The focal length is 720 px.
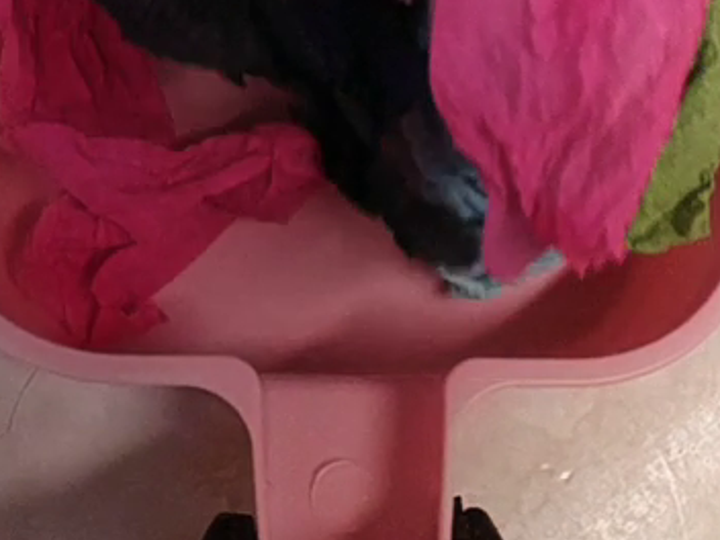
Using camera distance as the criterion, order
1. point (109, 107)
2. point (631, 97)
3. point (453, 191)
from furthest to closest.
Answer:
1. point (109, 107)
2. point (453, 191)
3. point (631, 97)

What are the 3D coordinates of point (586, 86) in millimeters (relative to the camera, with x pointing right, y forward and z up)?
(26, 79, 21)

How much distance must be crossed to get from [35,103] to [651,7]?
101mm

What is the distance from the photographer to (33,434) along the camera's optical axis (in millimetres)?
119

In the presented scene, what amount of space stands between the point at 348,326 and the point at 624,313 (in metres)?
0.049

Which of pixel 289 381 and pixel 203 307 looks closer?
pixel 289 381

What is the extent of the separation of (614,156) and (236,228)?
0.072m

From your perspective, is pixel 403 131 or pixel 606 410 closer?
pixel 403 131

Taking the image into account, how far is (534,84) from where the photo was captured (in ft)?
0.263

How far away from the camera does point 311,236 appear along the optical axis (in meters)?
0.131

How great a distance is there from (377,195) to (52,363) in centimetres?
5.7

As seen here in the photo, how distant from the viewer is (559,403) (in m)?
0.129

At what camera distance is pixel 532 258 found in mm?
94

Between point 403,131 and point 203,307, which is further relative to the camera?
point 203,307

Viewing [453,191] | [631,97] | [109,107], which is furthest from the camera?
[109,107]

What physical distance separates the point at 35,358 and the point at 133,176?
41 millimetres

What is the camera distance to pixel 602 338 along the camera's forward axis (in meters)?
0.121

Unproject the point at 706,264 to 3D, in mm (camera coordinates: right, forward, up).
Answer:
(55, 107, 0)

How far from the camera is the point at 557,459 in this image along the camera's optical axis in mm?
127

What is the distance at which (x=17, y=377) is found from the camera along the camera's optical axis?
0.121 metres

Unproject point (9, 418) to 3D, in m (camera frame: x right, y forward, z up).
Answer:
(-0.063, 0.119, -0.028)

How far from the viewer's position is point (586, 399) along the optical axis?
0.425ft

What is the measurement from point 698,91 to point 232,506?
100 millimetres
